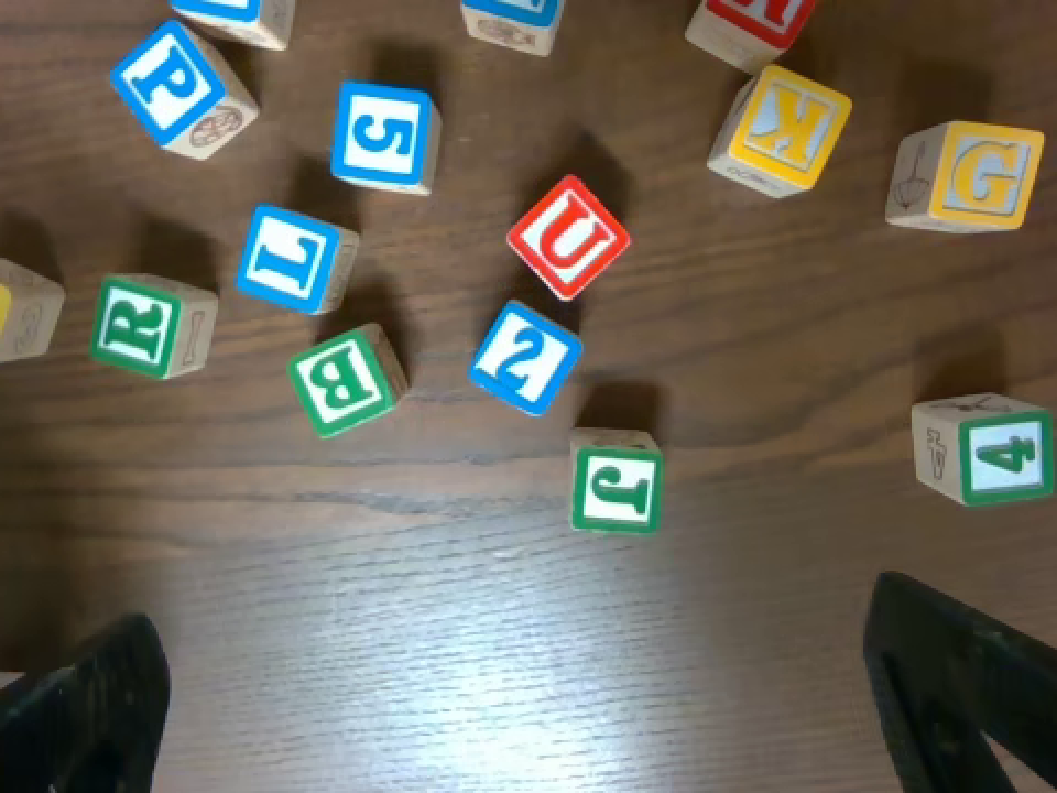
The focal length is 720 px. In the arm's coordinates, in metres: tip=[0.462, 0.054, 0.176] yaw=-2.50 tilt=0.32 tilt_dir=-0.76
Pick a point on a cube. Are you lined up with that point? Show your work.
Cube: pixel (985, 448)
Where the gripper would land: (518, 429)
Error right in the picture ≈ 0.157 m
Error up in the picture ≈ 0.000 m
Picture right, in the arm's axes = (cos(yaw), sin(yaw)) = (cos(-2.50), sin(-2.50)) = (-0.801, -0.598)
Picture up, in the arm's axes = (-sin(yaw), cos(yaw)) = (0.598, -0.801)
Move = error right * picture right + error up * picture up = 0.157 * (-0.801, -0.598) + 0.000 * (0.598, -0.801) = (-0.126, -0.094) m
Target = tip + move = (0.462, 0.054) + (-0.126, -0.094) = (0.336, -0.040) m
Distance to move = sqrt((-0.126)^2 + (-0.094)^2) = 0.157 m
Lined up (within 0.02 m)? 0.157 >= 0.02, so no
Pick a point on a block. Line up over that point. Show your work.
Block: pixel (965, 166)
Where the gripper would land: (518, 429)
Error right in the picture ≈ 0.140 m
Error up in the picture ≈ 0.091 m
Picture right, in the arm's axes = (cos(yaw), sin(yaw)) = (cos(-2.50), sin(-2.50)) = (-0.801, -0.598)
Picture up, in the arm's axes = (-sin(yaw), cos(yaw)) = (0.598, -0.801)
Move = error right * picture right + error up * picture up = 0.140 * (-0.801, -0.598) + 0.091 * (0.598, -0.801) = (-0.058, -0.157) m
Target = tip + move = (0.462, 0.054) + (-0.058, -0.157) = (0.404, -0.103) m
Distance to move = sqrt((-0.058)^2 + (-0.157)^2) = 0.167 m
Lined up before moving (within 0.02 m)? 0.167 >= 0.02, so no
